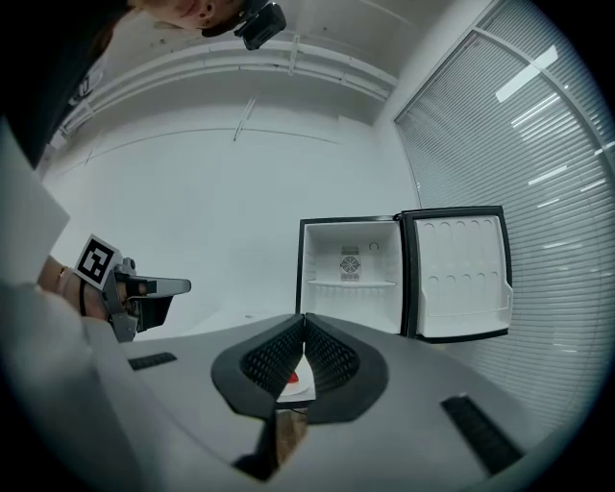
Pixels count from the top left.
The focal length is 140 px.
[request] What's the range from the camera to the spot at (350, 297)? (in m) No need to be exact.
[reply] 0.69 m.
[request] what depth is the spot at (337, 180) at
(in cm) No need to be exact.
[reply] 107 cm.
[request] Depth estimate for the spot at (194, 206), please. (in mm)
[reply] 840 mm.
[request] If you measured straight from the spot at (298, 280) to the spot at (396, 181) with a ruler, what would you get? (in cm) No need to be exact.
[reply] 114 cm.
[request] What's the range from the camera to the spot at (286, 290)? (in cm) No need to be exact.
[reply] 86 cm.
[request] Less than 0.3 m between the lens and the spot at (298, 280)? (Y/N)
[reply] N.
